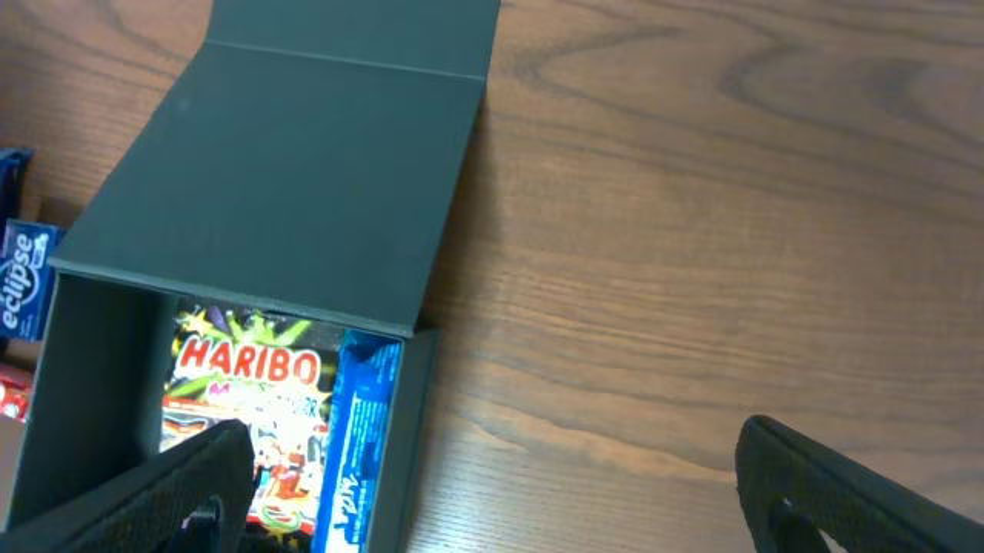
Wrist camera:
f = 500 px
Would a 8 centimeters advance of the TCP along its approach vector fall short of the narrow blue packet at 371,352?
Yes
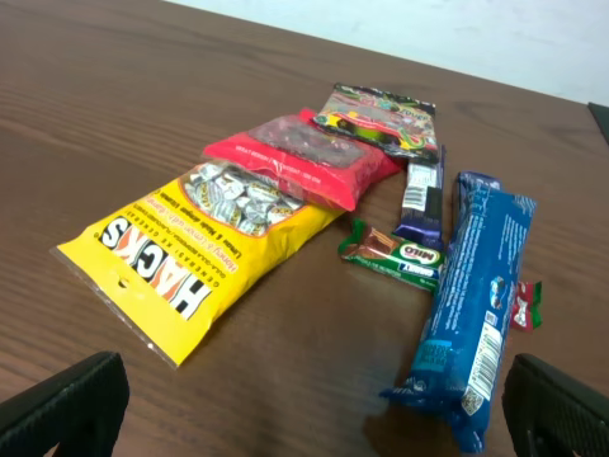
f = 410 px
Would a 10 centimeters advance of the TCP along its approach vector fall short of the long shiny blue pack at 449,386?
No
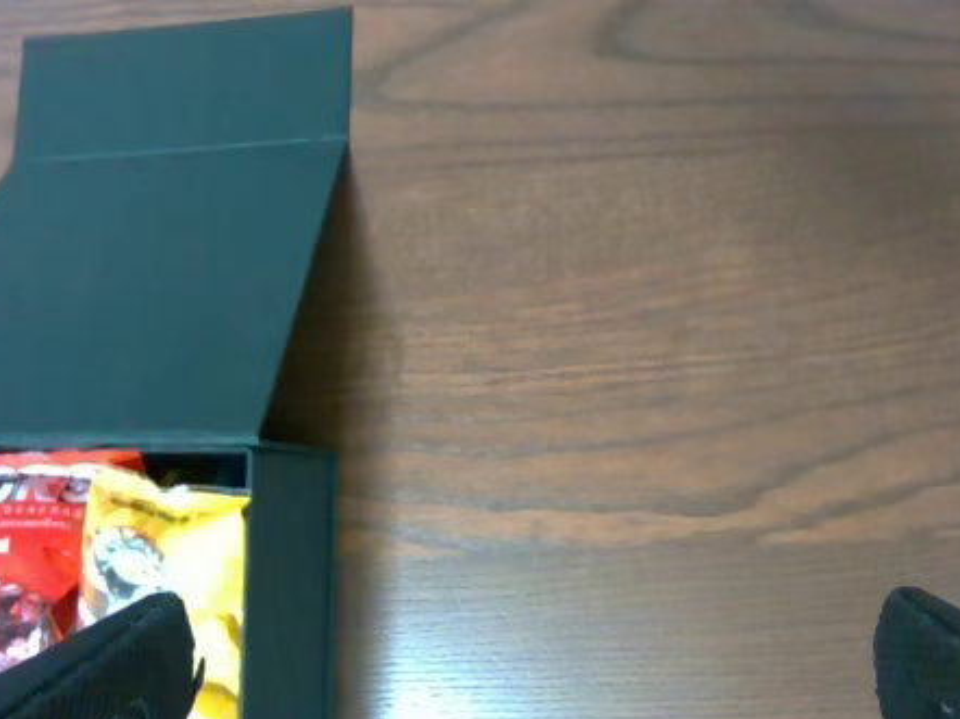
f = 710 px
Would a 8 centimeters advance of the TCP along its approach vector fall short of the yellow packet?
Yes
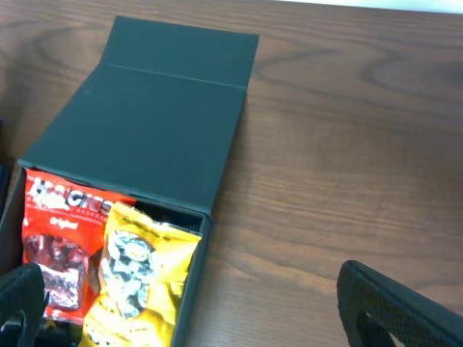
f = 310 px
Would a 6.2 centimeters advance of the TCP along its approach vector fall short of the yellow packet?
Yes
